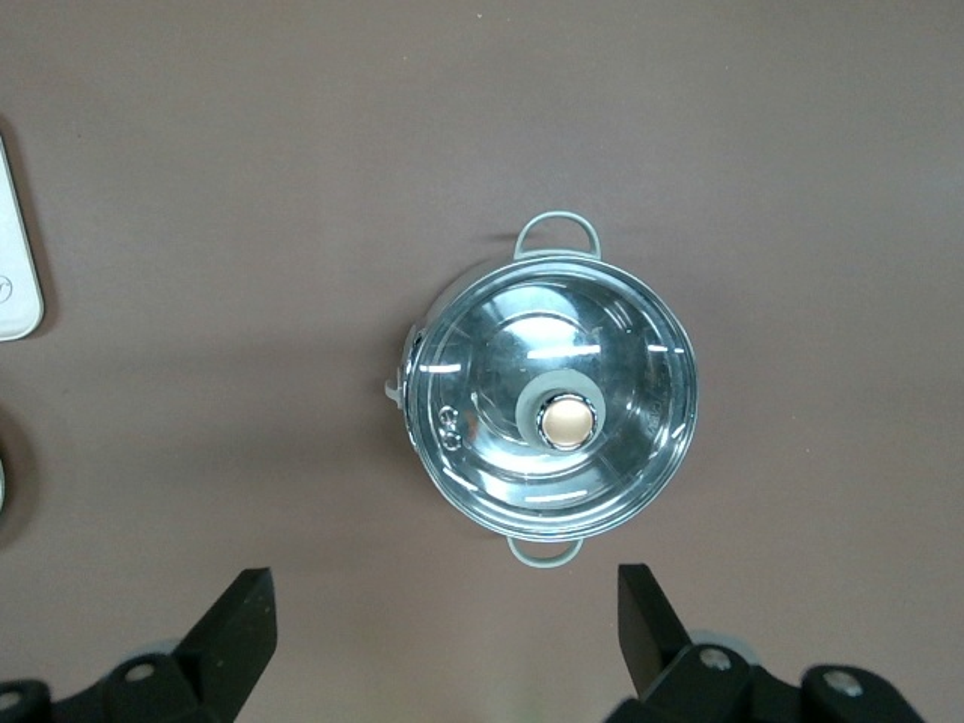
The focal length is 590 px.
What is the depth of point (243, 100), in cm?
54.9
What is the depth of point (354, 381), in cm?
60.1
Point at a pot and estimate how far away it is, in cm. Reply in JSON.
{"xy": [544, 390], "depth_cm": 44.5}
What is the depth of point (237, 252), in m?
0.572
